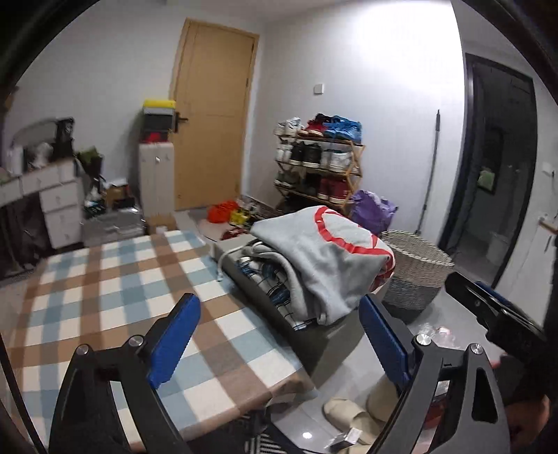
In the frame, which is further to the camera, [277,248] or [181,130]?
[181,130]

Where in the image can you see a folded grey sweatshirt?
(324,257)

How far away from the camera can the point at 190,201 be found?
1971 mm

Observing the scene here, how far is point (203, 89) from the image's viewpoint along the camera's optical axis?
1.531 metres

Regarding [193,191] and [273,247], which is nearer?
[273,247]

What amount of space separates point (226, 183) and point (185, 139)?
665mm

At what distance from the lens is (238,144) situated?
80.79 inches

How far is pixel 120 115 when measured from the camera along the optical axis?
3.788ft

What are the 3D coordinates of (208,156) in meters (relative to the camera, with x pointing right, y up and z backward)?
(-0.680, 0.842, -1.903)

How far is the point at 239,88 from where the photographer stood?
175.0 cm

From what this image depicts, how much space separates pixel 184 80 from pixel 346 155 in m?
1.554

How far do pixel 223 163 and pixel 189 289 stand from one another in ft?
6.312

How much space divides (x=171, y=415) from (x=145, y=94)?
79.67 inches

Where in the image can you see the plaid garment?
(275, 293)

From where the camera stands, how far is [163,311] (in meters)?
0.319

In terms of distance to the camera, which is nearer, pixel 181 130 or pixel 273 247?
pixel 273 247

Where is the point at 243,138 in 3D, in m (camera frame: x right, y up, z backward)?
(-0.373, 1.100, -2.059)

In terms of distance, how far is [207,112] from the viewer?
5.495 feet

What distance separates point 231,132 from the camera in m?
1.940
